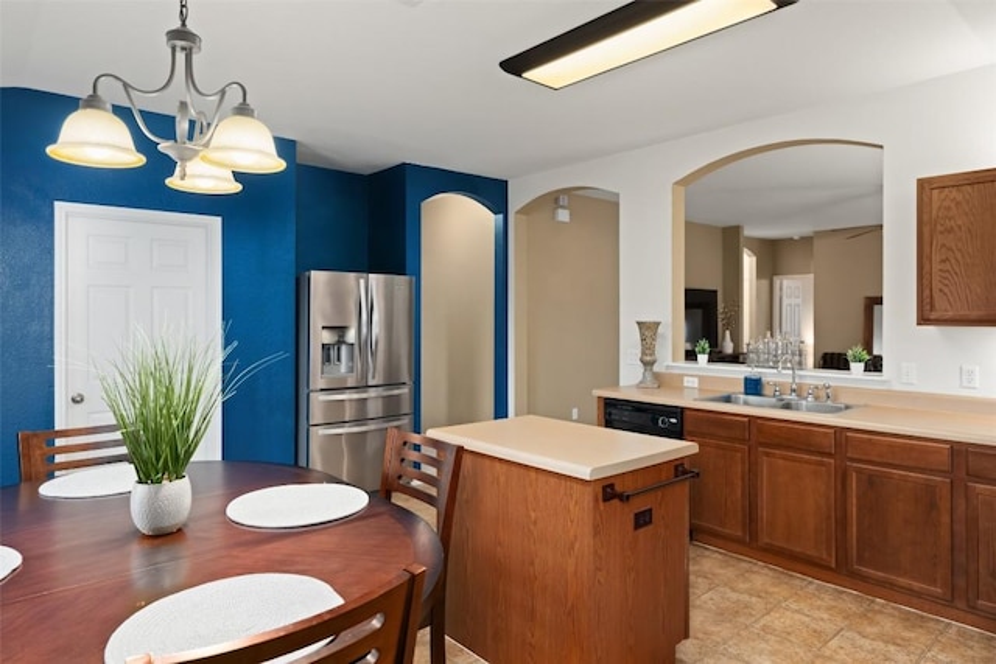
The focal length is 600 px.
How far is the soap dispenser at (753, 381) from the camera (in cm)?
367.0
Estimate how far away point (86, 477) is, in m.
2.01
